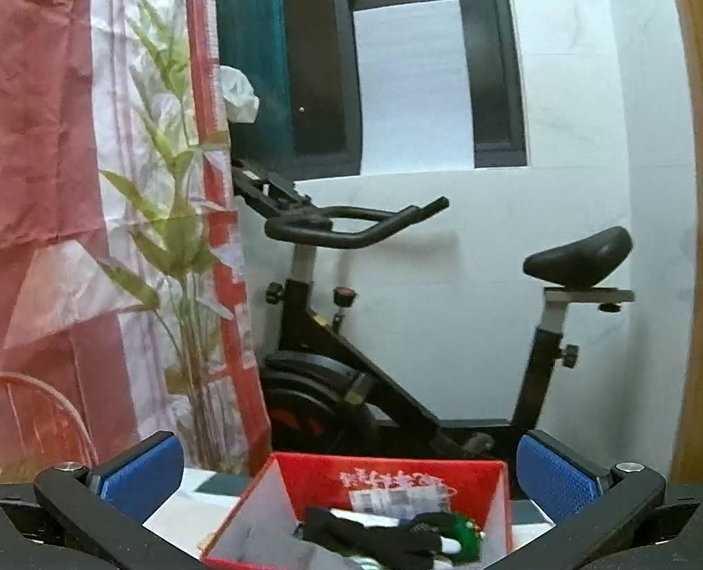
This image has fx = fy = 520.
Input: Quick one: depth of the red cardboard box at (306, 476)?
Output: Estimated at 647 mm.
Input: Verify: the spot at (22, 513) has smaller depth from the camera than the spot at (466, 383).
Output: Yes.
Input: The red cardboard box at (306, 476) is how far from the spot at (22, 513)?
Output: About 610 mm.
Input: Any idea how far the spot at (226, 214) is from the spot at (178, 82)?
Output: The distance is about 290 mm.
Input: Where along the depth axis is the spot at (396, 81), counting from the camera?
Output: About 1446 mm from the camera.
